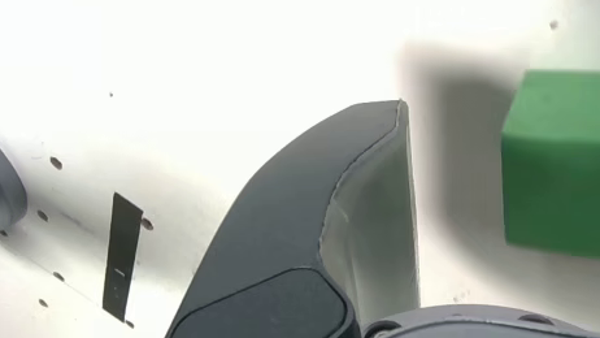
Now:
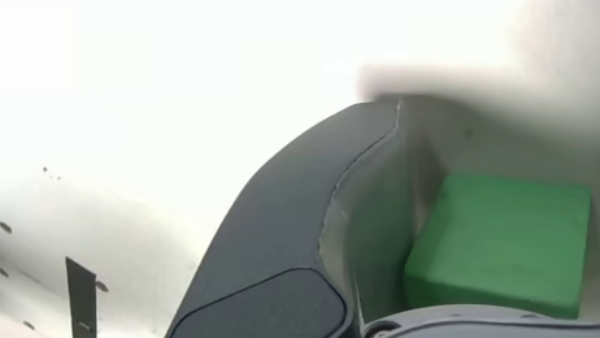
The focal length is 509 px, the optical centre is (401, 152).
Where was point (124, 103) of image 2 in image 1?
[209, 15]
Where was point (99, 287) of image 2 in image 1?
[144, 225]
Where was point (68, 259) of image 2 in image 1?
[116, 195]
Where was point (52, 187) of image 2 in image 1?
[115, 114]
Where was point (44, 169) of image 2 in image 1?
[110, 94]
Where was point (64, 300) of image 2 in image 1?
[103, 243]
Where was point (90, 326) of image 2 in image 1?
[125, 273]
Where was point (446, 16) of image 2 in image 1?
out of view
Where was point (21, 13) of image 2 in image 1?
out of view
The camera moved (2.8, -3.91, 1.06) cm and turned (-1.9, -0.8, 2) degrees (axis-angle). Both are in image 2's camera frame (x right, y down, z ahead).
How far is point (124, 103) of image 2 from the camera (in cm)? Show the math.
Match in image 1: (209, 15)
Lens distortion: small
With the camera's turn undone = (209, 15) rotated by (1.9, 0.8, -2) degrees = (210, 4)
Parallax in y = 4 - 103 = -99 px
Pixels from centre = 4 - 152 = -148 px
Depth = (focal length × move down - pixels from centre × move ahead) / parallax = (509 × (-3.91) - (-148) × 1.06) / (-99) = (-1990.19 - (-156.88)) / (-99) = -1833.31 / (-99) = 18.5 cm
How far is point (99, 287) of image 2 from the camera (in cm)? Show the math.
Match in image 1: (144, 225)
Lens distortion: small
With the camera's turn undone = (144, 225) rotated by (1.9, 0.8, -2) degrees = (156, 216)
Parallax in y = 216 - 287 = -71 px
Pixels from centre = 216 - 152 = 64 px
Depth = (focal length × move down - pixels from centre × move ahead) / parallax = (509 × (-3.91) - 64 × 1.06) / (-71) = (-1990.19 - 67.84) / (-71) = -2058.03 / (-71) = 29.0 cm
